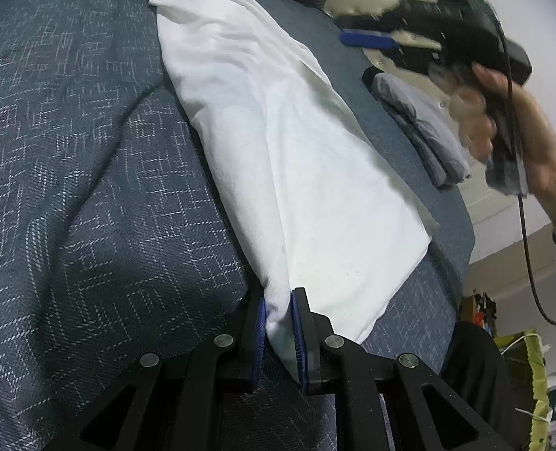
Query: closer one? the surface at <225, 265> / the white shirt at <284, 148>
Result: The surface at <225, 265>.
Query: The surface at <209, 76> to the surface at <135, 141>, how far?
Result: ~0.068 m.
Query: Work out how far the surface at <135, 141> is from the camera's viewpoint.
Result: ~0.116 m.
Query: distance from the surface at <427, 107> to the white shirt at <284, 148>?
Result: ~0.557 m.
